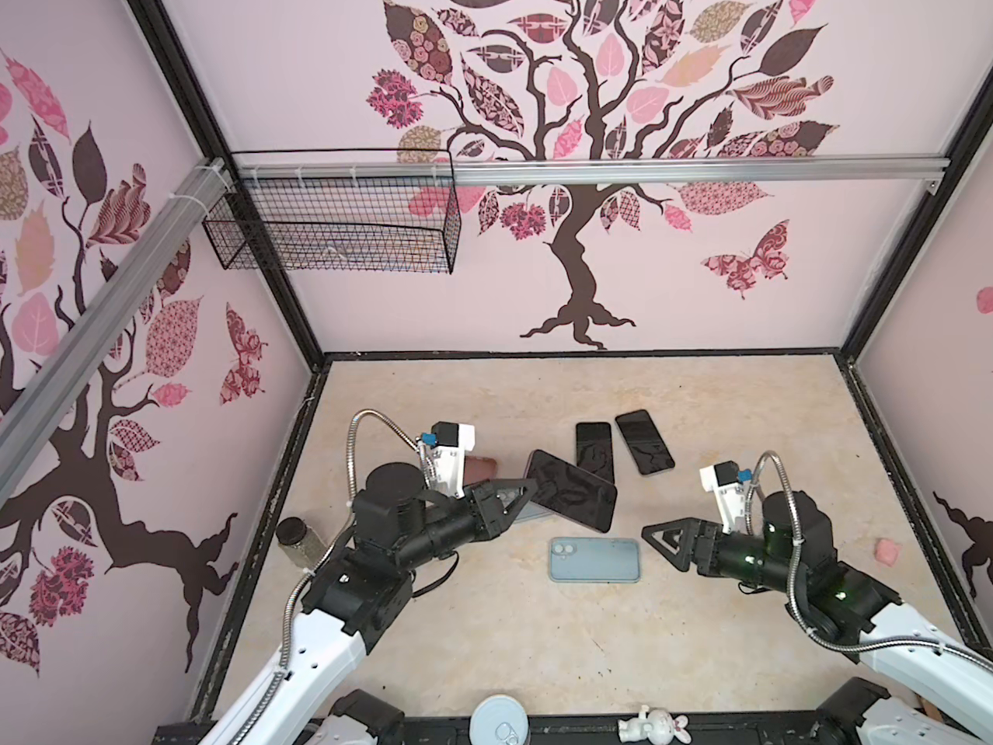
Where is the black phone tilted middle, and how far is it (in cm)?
(642, 436), 108.3 cm
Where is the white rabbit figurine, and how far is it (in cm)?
(656, 726), 74.6 cm
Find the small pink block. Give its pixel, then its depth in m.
(885, 550), 0.927 m
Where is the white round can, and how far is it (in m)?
(499, 732), 0.721 m
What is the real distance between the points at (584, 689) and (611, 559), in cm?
20.3
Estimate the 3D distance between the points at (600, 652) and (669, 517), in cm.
26.2
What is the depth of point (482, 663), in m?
0.834
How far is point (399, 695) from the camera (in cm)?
80.7
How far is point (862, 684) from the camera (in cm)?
68.8
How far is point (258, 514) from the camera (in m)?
1.042
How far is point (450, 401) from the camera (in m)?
1.161
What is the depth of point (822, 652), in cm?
85.2
